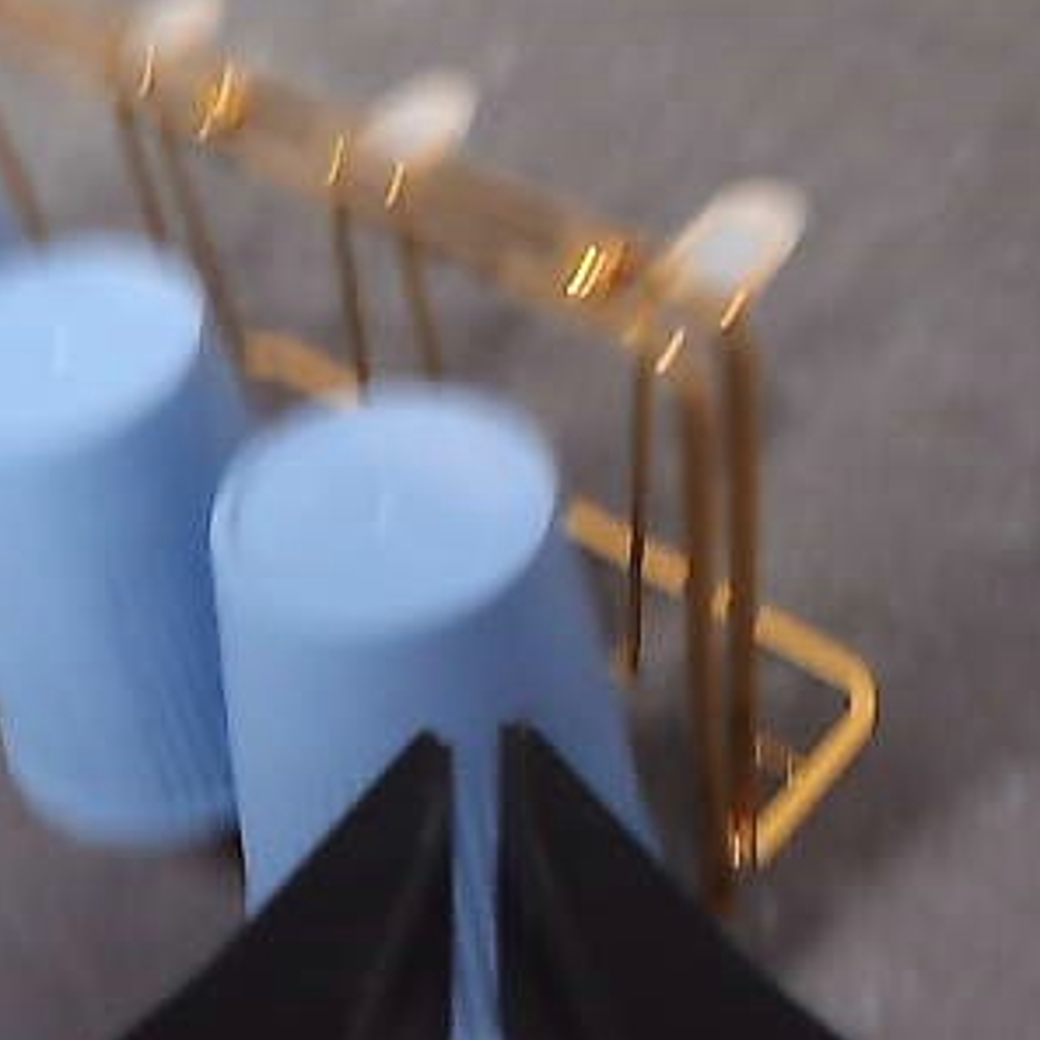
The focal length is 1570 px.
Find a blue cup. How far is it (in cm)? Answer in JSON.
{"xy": [397, 576], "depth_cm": 24.1}
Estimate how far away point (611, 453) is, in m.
0.449
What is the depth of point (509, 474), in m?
0.253
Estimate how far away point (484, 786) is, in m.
0.253
